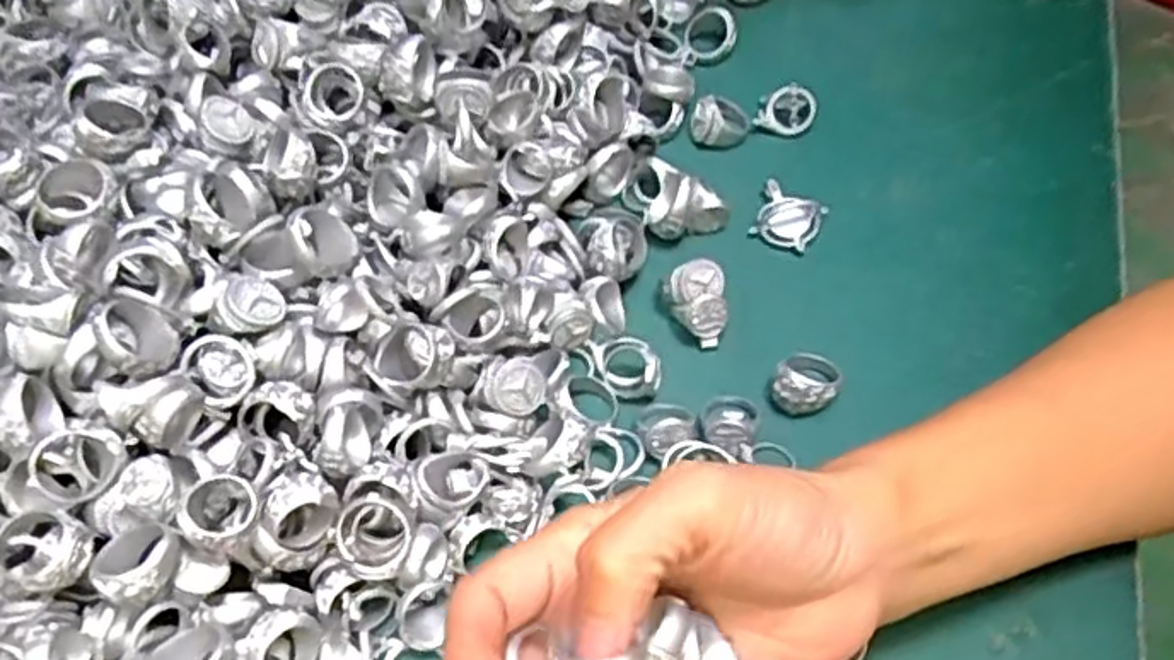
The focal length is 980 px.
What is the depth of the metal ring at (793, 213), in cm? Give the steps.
Edges: (758, 207), (817, 238)
Physical size ≈ 2.9 cm
Size in the image = √((817 - 758)² + (238 - 207)²) = 67 px
Distance from the camera = focal length × physical size / size in the image = 980 × 2.9 / 67 = 42.4 cm
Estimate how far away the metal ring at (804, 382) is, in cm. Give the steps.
Edges: (768, 385), (841, 385)
Physical size ≈ 2.8 cm
Size in the image = 841 - 768 = 73 px
Distance from the camera = focal length × physical size / size in the image = 980 × 2.8 / 73 = 37.6 cm
